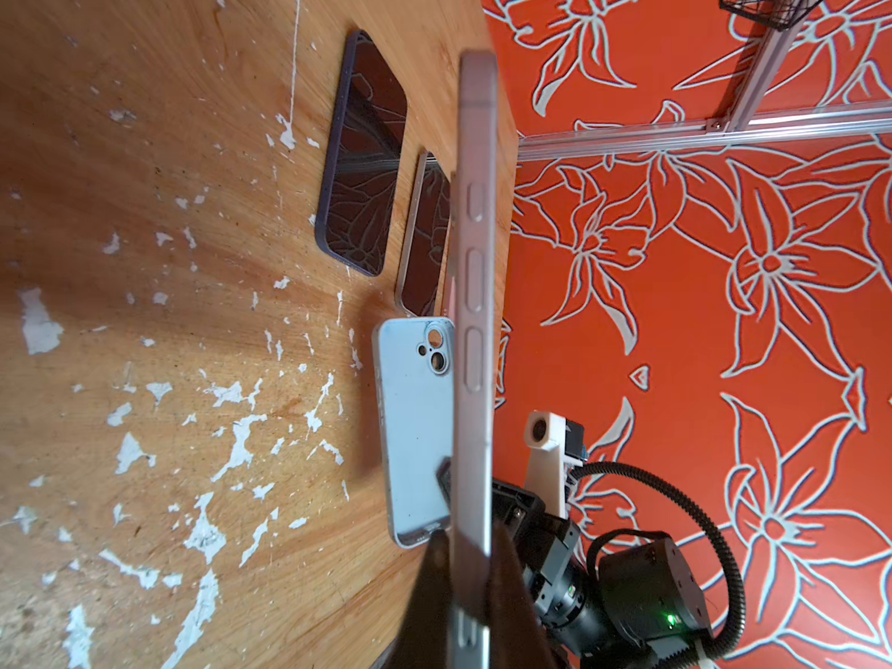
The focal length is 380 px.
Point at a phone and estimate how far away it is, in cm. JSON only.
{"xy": [370, 103], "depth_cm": 27.4}
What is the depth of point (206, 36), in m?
0.169
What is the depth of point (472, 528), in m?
0.077
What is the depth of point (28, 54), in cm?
11.8
